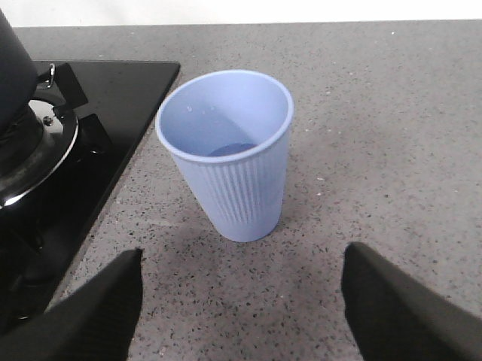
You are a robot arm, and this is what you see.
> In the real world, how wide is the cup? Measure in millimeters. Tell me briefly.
Probably around 73 millimeters.
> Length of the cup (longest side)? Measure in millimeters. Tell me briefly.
Somewhere around 106 millimeters.
